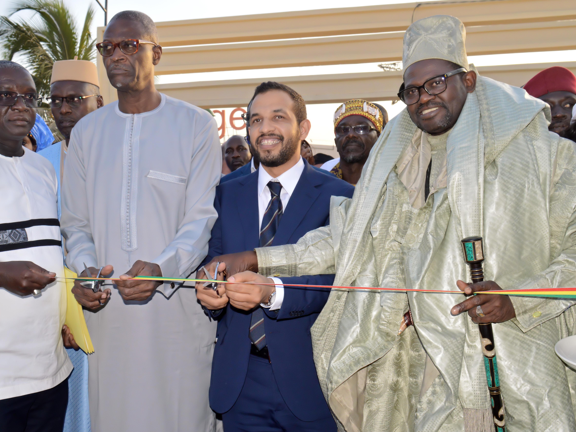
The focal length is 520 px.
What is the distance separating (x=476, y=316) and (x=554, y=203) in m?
0.65

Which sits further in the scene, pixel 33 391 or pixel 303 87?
pixel 303 87

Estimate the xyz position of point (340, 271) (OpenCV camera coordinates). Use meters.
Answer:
(0.26, 0.28, 2.63)

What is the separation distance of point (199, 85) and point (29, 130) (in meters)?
10.6

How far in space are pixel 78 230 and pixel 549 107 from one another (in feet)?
8.74

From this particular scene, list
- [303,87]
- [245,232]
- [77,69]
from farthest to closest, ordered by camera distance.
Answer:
1. [303,87]
2. [77,69]
3. [245,232]

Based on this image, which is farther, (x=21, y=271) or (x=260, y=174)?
(x=260, y=174)

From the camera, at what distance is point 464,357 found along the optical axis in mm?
2299

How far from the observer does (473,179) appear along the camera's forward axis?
7.65 ft

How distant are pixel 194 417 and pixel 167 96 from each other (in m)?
1.96

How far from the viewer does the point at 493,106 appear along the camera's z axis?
99.1 inches

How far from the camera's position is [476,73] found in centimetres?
267

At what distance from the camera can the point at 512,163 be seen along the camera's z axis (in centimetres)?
237

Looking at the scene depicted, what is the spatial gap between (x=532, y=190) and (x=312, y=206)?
3.71 feet

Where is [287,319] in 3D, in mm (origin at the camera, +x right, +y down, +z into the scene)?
(-2, 556, 2787)

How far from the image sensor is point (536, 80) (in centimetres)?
486

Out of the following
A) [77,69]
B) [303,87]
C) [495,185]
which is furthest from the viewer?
[303,87]

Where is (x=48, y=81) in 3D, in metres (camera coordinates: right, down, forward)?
(-8.41, -4.70, 17.85)

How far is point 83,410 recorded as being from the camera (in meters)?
3.65

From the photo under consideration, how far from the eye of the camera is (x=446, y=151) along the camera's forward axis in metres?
2.65

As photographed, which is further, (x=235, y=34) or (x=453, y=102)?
(x=235, y=34)

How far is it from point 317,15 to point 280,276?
1174 centimetres

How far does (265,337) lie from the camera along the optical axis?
2.74 m
